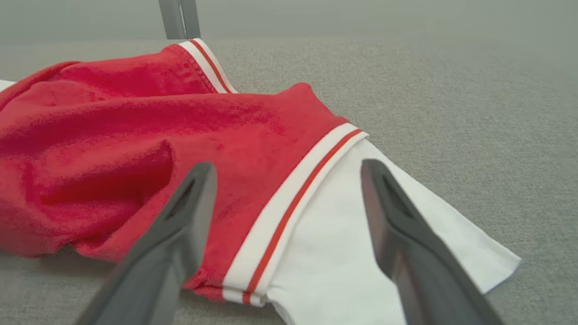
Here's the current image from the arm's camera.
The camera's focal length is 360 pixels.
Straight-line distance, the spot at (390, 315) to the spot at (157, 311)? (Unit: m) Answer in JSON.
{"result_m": 0.139}
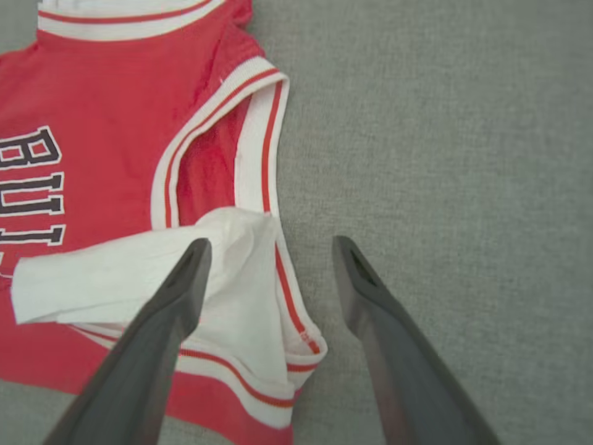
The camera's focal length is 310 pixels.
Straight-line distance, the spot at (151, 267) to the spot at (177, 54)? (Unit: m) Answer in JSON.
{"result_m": 0.131}
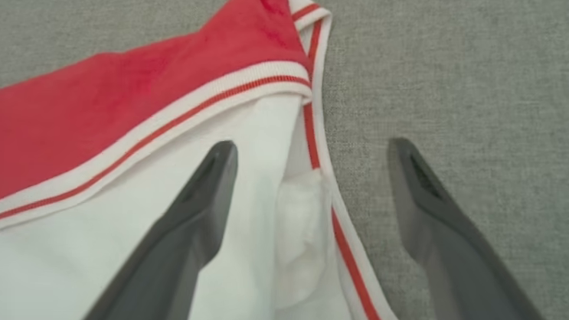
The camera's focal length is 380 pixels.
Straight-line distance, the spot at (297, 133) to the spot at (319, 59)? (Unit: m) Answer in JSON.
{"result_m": 0.037}
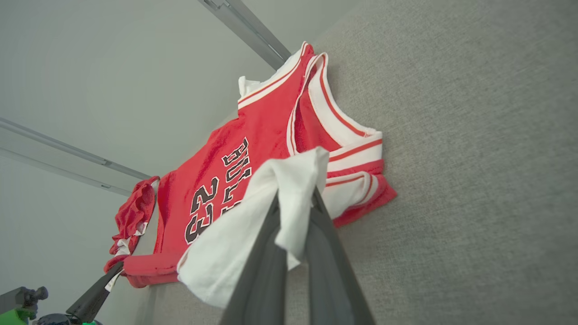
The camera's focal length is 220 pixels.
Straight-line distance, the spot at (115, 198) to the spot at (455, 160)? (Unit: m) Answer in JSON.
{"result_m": 1.469}
